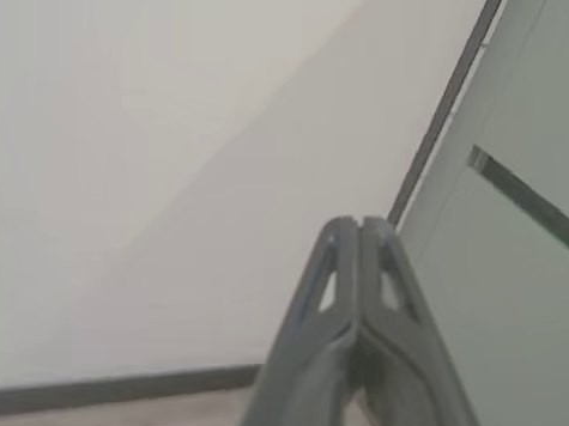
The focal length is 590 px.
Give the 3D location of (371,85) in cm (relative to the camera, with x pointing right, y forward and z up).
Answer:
(10.7, 70.2, 15.6)

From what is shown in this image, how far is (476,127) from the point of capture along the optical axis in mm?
705

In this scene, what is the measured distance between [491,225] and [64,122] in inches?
19.00

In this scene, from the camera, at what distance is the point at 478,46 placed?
694 mm

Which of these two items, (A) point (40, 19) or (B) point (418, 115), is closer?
(A) point (40, 19)

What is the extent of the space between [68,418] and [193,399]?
173mm

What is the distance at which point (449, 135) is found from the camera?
2.466 feet

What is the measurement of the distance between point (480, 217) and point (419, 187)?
129 millimetres

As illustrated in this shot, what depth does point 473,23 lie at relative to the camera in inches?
26.78

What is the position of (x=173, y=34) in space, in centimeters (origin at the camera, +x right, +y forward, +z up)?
(-10.9, 58.8, 17.7)

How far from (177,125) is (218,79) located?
2.66 inches

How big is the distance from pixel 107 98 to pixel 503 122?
17.28 inches

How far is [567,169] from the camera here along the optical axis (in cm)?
57.7

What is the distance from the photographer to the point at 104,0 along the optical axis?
55.0 cm

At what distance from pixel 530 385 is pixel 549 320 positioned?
0.262 ft

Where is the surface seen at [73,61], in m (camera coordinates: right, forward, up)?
(-0.198, 0.581, 0.145)

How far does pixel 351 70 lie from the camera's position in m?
0.68

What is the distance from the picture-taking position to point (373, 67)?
2.249ft

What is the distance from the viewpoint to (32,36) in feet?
1.82
